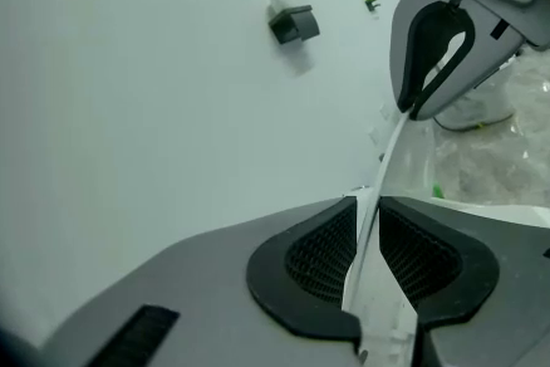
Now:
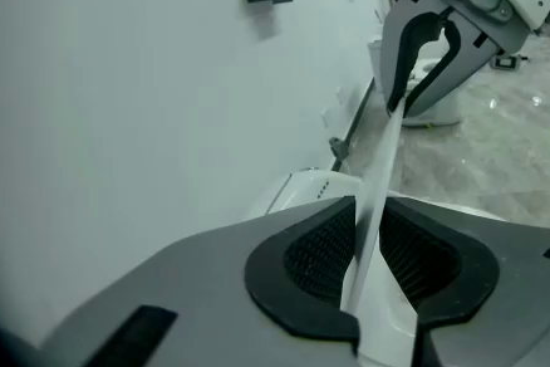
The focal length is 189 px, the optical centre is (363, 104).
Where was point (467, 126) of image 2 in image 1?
[521, 117]
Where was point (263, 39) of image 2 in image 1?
[298, 75]
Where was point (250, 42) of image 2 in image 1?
[285, 79]
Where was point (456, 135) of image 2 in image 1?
[511, 129]
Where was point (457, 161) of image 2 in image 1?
[517, 157]
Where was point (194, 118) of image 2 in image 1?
[249, 155]
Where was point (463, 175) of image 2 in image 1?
[525, 171]
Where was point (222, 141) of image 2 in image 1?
[278, 172]
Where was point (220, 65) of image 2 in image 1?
[266, 105]
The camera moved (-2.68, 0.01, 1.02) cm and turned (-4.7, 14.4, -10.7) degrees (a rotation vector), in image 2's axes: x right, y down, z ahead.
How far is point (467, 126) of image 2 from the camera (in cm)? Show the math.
In image 1: (521, 117)
Lens distortion: too large to triangulate
Depth by eye: about 129.1 cm
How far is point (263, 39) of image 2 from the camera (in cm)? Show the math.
In image 1: (298, 75)
Lens distortion: too large to triangulate
Depth by eye: about 64.8 cm
